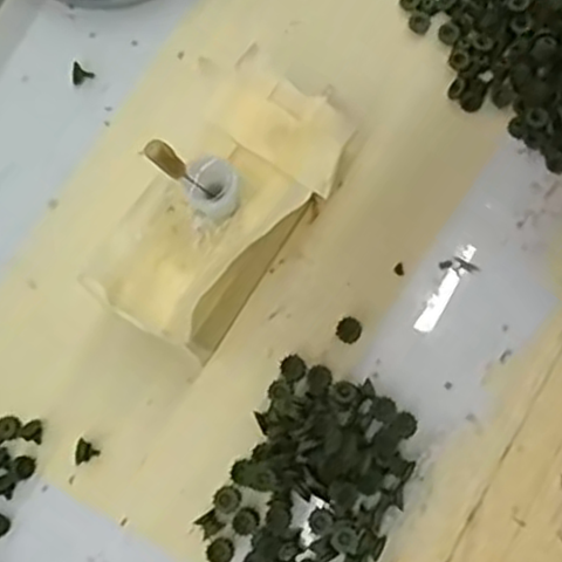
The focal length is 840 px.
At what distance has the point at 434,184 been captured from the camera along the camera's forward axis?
0.263m

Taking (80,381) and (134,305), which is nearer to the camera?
(134,305)

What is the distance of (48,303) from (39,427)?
0.038 metres

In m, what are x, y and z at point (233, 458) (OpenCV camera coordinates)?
(-0.014, 0.052, 0.251)

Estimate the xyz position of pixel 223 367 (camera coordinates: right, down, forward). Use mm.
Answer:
(-17, 26, 258)

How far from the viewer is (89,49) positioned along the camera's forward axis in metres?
0.283

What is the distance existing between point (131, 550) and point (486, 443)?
0.108 meters

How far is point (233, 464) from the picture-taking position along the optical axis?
9.84 inches

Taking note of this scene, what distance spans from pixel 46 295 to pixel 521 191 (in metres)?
0.153

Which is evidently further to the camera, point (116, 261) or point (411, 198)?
point (411, 198)

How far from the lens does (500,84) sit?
0.871 feet

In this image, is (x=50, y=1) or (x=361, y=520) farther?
(x=50, y=1)

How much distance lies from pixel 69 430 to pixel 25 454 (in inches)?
0.57

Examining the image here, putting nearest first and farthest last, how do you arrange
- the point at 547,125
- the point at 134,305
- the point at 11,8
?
the point at 134,305 → the point at 547,125 → the point at 11,8

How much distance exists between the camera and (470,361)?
0.252 meters

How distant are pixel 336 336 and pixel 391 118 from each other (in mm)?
73

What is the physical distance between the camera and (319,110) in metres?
0.238

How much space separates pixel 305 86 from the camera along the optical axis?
272 millimetres

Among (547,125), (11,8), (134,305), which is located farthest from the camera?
(11,8)

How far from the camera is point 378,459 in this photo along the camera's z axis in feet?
0.782

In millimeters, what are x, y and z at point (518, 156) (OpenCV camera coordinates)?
(75, -39, 262)

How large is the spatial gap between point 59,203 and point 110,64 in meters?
0.049

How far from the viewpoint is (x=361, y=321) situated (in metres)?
0.256
